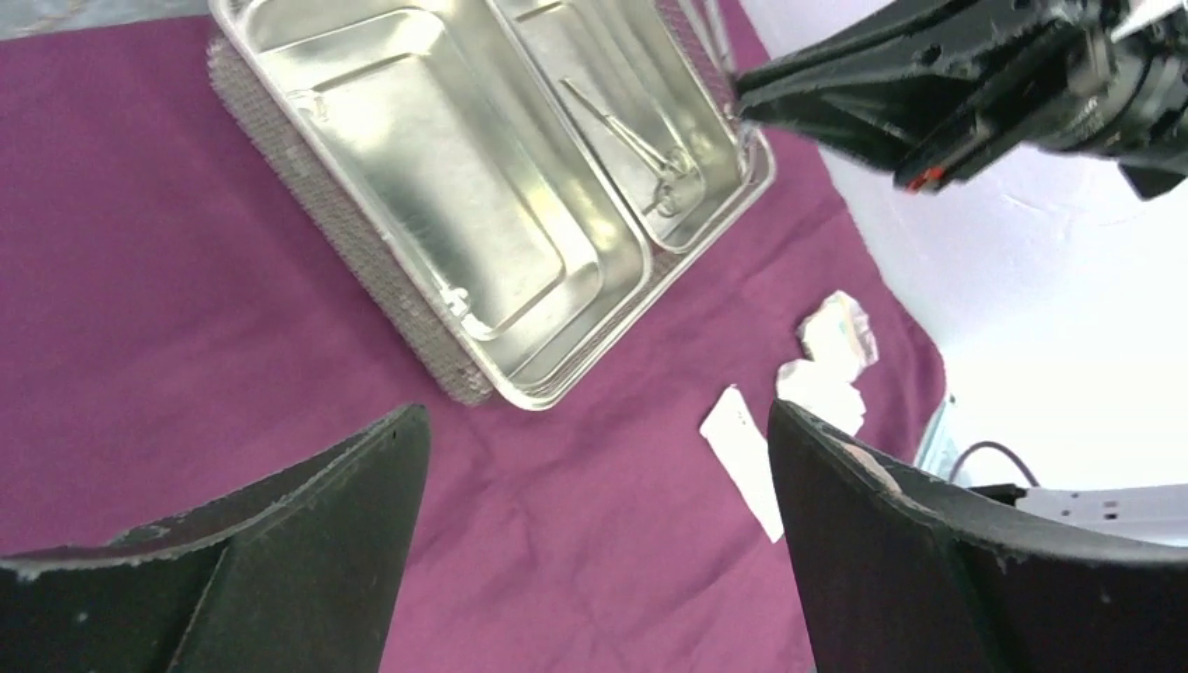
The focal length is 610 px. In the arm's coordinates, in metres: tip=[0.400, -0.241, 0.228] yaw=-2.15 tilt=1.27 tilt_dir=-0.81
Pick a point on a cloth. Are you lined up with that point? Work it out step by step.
Cloth: at (203, 354)
Spot straight below the gripper: (349, 477)
Offset right in the picture ~ -0.074 m
Offset up in the picture ~ 0.052 m
Picture right, in the arm's axes = (cos(yaw), sin(yaw)) = (cos(-2.15), sin(-2.15)) = (-0.547, -0.837)
Picture up, in the arm's axes = (-sin(yaw), cos(yaw)) = (0.837, -0.547)
Move = offset right * picture right + offset up * picture up = -0.074 * (-0.547, -0.837) + 0.052 * (0.837, -0.547) = (0.084, 0.033) m
Goal = tip + move = (0.400, -0.241) + (0.084, 0.033) = (0.484, -0.208) m
Length of the move = sqrt(0.084**2 + 0.033**2) = 0.090 m
Lined up (within 0.02 m)? 0.090 >= 0.02, so no
